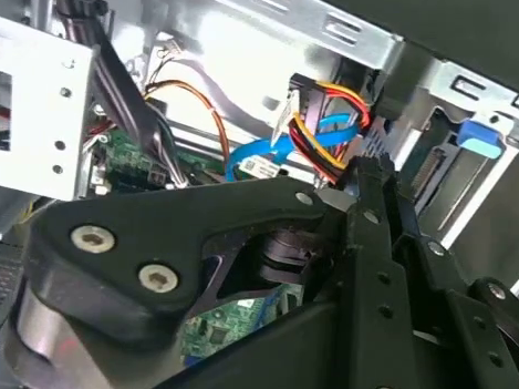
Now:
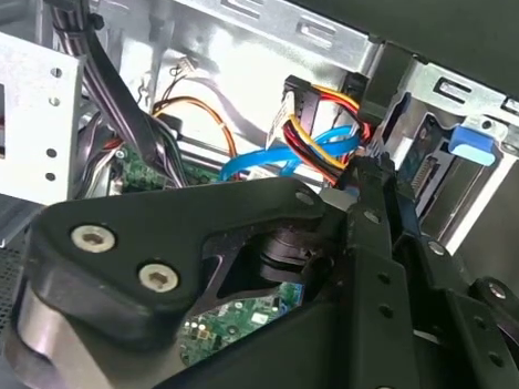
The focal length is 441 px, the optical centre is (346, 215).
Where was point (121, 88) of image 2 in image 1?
[124, 76]
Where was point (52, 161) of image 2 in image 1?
[60, 153]
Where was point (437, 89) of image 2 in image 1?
[453, 86]
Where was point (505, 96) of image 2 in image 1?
[516, 94]
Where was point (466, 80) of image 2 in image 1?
[482, 78]
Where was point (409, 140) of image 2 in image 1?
[418, 132]
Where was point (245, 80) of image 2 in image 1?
[234, 63]
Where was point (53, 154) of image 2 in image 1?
[62, 146]
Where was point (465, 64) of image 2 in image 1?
[482, 64]
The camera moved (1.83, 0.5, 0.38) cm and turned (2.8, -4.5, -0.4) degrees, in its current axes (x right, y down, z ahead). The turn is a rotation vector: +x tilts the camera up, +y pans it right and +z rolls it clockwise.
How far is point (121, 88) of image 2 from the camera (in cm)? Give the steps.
Match in image 1: (124, 76)
Lens distortion: small
Without the rotation = (124, 76) rotated by (-2.8, 4.5, 0.4) degrees = (169, 102)
Shift in x = 169 - 121 = 48 px
Pixels from centre = 169 - 346 = -177 px
Depth = (focal length · move right - pixels from centre · move ahead) / shift = (441 · 1.83 - (-177) · 0.38) / 48 = (807.03 - (-67.26)) / 48 = 874.29 / 48 = 18.2 cm
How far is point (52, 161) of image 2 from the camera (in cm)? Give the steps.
Match in image 1: (60, 153)
Lens distortion: small
Without the rotation = (60, 153) rotated by (-2.8, 4.5, 0.4) degrees = (109, 175)
Shift in x = 109 - 52 = 57 px
Pixels from centre = 109 - 346 = -237 px
Depth = (focal length · move right - pixels from centre · move ahead) / shift = (441 · 1.83 - (-237) · 0.38) / 57 = (807.03 - (-90.06)) / 57 = 897.09 / 57 = 15.7 cm
